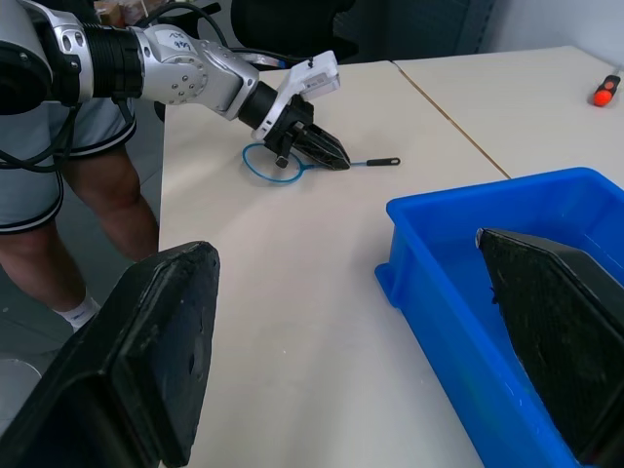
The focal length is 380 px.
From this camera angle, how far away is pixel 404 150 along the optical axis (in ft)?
1.564

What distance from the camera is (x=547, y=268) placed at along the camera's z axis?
0.072 metres

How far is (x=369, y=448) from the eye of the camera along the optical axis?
24.1cm

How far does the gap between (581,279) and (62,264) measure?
3.049 ft

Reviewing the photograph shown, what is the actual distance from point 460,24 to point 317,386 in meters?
0.974

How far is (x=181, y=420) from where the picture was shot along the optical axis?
0.066m

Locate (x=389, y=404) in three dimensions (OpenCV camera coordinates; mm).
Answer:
(53, 119, 261)

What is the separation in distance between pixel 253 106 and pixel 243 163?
0.095 m

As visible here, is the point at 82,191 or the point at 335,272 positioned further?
the point at 82,191

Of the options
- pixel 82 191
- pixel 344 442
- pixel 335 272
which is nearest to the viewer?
pixel 344 442

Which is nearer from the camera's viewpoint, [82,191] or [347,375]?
[347,375]

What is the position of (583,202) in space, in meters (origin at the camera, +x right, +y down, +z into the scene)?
(0.226, -0.023, 0.315)

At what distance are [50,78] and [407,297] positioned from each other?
30.7cm

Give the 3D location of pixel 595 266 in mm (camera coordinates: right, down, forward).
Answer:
(51, 7, 68)

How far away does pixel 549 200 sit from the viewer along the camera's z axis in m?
0.305

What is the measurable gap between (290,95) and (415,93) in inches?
11.44

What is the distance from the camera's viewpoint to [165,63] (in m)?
0.319

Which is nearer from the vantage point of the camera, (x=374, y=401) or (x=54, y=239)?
(x=374, y=401)

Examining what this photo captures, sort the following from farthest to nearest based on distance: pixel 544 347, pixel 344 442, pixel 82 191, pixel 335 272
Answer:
pixel 82 191, pixel 335 272, pixel 344 442, pixel 544 347

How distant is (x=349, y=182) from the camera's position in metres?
0.439

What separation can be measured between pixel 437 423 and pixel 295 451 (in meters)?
0.095

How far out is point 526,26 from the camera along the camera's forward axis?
85.8 centimetres

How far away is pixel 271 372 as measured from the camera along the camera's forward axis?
10.90 inches
